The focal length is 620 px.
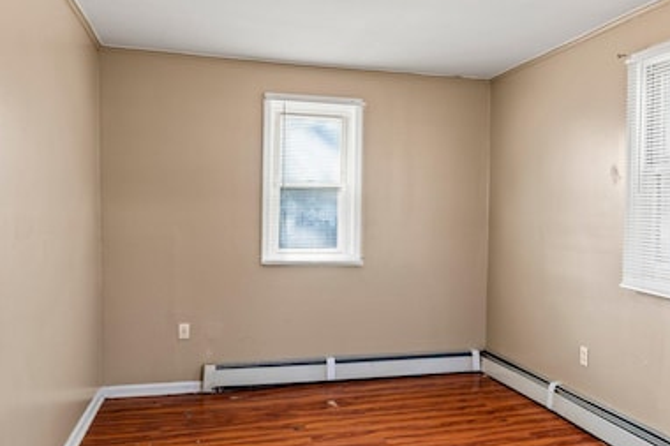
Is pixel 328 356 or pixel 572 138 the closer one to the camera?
pixel 572 138

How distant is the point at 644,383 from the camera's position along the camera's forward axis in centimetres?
315

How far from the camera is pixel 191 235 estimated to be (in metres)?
4.65

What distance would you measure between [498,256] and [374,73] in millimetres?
1779

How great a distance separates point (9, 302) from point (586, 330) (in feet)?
10.0

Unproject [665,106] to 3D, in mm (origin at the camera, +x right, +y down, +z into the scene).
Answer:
(1736, -613, 3030)

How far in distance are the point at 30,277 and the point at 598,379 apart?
119 inches

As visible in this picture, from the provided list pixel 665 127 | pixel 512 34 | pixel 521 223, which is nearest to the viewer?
pixel 665 127

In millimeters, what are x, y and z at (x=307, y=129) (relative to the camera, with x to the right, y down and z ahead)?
(-191, -721, 4828)

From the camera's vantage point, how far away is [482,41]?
3.91 meters

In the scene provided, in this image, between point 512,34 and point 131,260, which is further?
point 131,260

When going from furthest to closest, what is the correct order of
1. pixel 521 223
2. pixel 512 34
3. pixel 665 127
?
pixel 521 223 → pixel 512 34 → pixel 665 127

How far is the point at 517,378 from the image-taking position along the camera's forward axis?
4.39 meters

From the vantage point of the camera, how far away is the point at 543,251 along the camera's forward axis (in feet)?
13.8

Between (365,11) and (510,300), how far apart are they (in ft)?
8.19

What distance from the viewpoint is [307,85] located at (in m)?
4.78

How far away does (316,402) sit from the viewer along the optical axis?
429 centimetres

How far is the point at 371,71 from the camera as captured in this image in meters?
4.87

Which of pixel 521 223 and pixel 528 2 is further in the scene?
pixel 521 223

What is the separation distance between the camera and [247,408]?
4220mm

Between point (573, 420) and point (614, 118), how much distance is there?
1.87 metres

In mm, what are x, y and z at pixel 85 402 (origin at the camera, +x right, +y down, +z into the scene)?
(-1475, 1084, 3970)

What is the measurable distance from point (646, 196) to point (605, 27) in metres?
1.07
